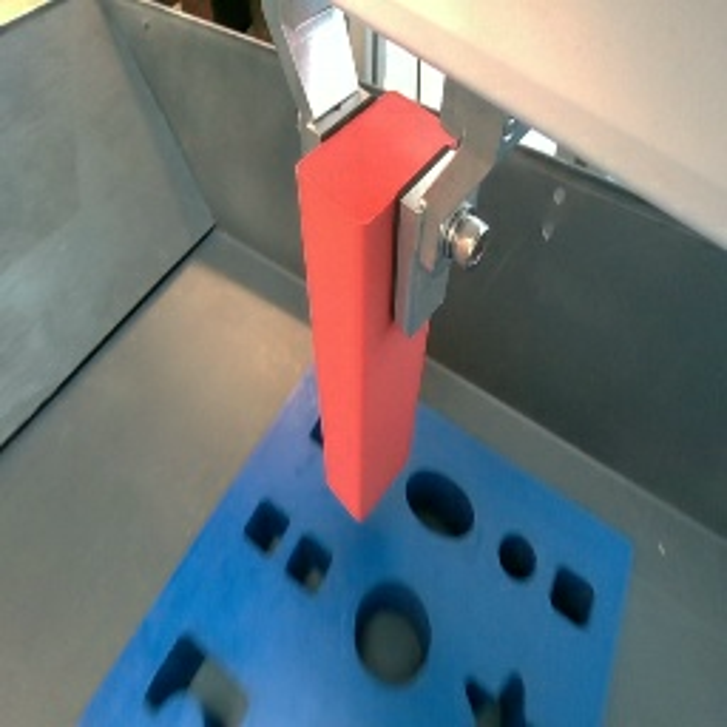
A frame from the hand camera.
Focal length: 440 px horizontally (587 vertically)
**Question:** Camera distance of the point at (646, 631)?
**Answer:** Its depth is about 29.0 cm.

**Question:** depth check: the point at (180, 458) vs the point at (154, 222), which is farther
**Answer:** That's the point at (154, 222).

**Question:** The point at (648, 154) — depth?
**Answer:** The camera is 6.4 cm from the point at (648, 154).

**Question:** Depth of the point at (109, 555) minus depth of the point at (353, 634)?
**Answer:** It's 7.3 cm deeper.

**Question:** What is the depth value of the point at (600, 112)?
**Answer:** Roughly 6.6 cm from the viewpoint.

